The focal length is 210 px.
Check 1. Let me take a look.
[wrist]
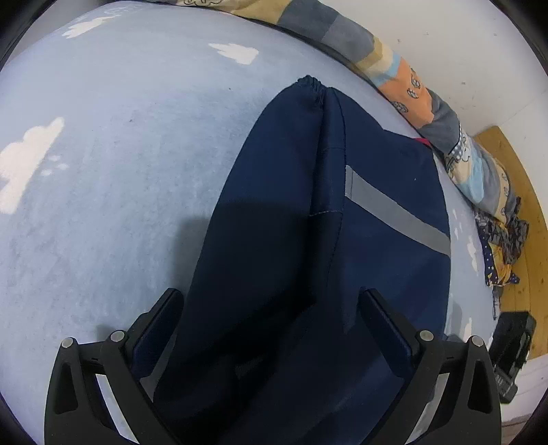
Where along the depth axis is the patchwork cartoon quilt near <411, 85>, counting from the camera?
15 inches
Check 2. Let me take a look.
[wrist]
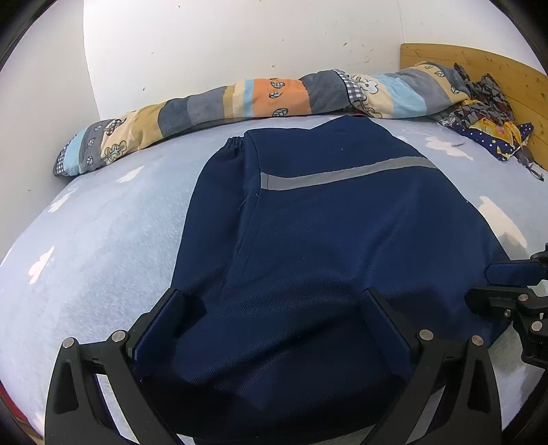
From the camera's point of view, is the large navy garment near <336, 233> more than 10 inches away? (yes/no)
no
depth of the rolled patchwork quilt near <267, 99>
21 inches
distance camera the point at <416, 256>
4 inches
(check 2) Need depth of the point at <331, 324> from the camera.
4 inches
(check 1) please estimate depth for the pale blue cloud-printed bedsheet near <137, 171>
5 inches
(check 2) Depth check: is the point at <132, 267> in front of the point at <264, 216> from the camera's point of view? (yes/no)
no
